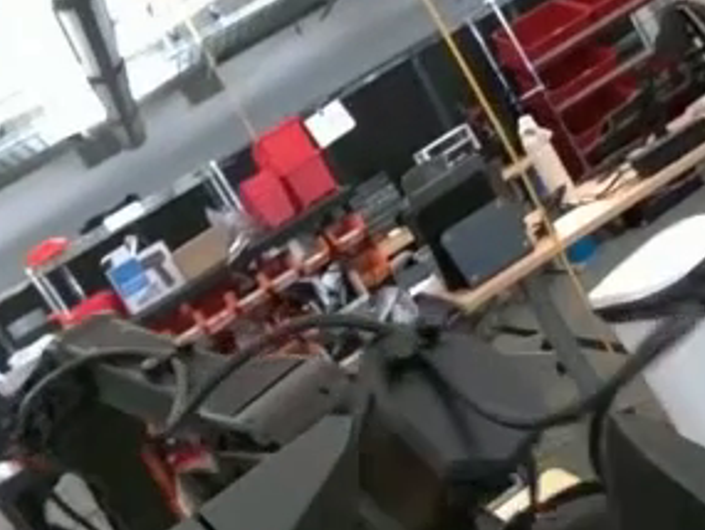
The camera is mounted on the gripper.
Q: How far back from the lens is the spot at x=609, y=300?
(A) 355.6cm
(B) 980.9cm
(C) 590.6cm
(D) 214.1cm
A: D
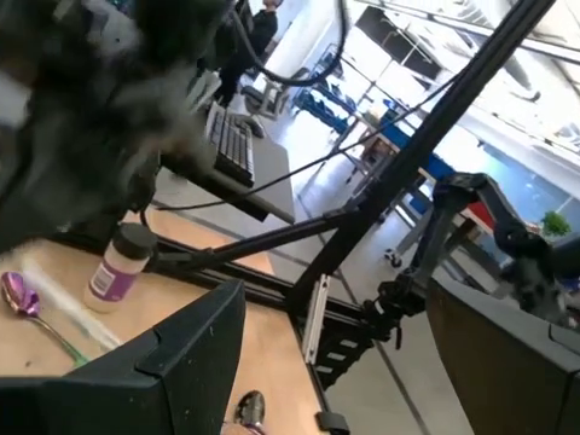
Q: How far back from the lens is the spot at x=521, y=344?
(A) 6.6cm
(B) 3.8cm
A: A
